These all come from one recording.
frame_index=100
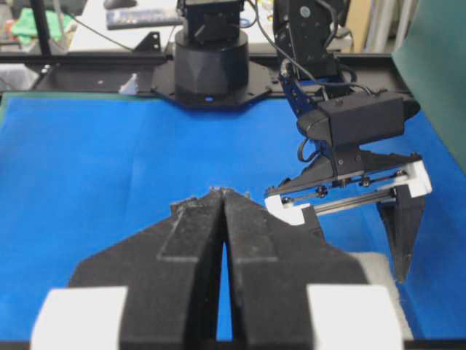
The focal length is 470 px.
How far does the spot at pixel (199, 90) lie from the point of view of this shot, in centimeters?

75.7 cm

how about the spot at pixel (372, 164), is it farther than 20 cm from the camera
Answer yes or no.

yes

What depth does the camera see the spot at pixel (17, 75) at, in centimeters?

94.0 cm

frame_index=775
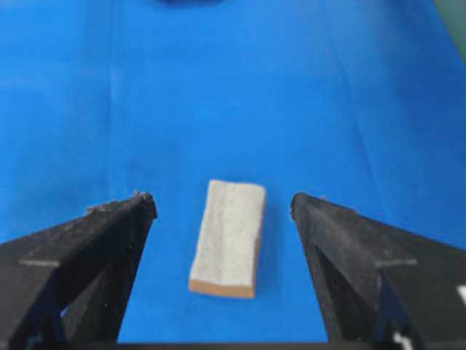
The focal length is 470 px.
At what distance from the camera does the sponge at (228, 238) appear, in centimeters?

42.7 cm

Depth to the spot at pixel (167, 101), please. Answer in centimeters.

55.7 cm

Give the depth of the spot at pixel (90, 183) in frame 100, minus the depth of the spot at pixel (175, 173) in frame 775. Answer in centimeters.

10.4 cm

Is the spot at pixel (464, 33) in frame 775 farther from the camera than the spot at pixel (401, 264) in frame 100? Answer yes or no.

yes

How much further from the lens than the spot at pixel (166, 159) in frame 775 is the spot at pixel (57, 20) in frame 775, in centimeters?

13.7 cm

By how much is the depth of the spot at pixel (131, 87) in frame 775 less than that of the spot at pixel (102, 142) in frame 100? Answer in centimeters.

10.9 cm

